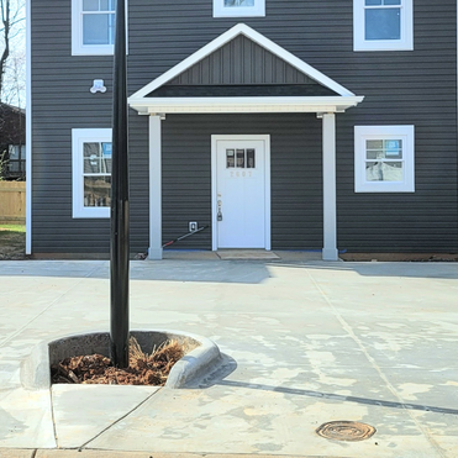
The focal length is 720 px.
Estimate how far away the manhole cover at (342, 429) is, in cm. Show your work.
Edges: (315, 430), (375, 430)
Real span ≈ 38.3 cm
Apparent span = 375 - 315 = 60 px
Distance = focal length × real span / apparent span = 720 × 38.3 / 60 = 459.6 cm
